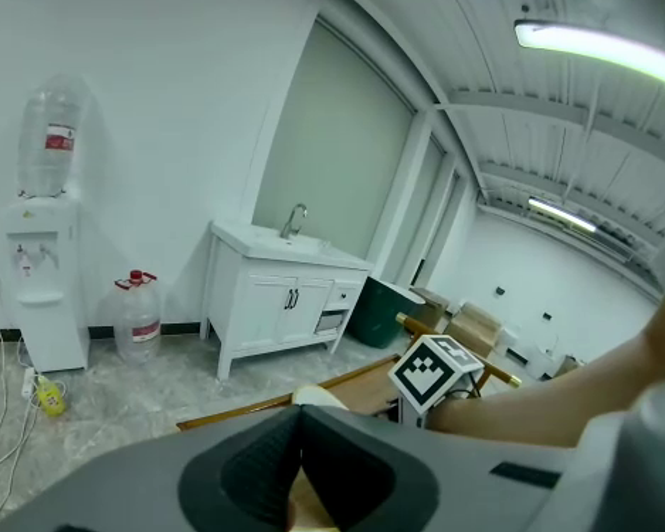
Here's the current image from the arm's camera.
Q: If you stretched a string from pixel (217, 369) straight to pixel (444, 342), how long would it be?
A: 125.6 cm
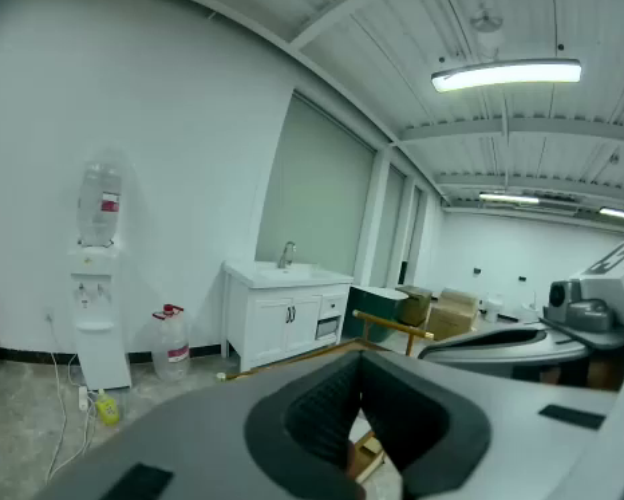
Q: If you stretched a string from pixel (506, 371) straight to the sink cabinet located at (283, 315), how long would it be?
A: 143.2 cm
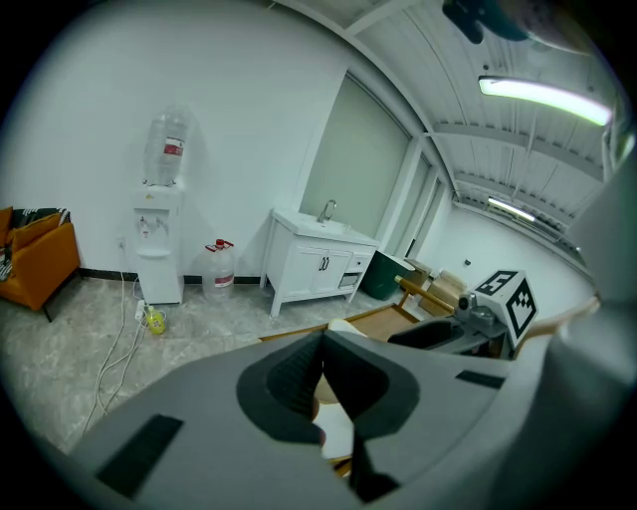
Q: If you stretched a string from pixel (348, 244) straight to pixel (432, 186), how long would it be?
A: 264.2 cm
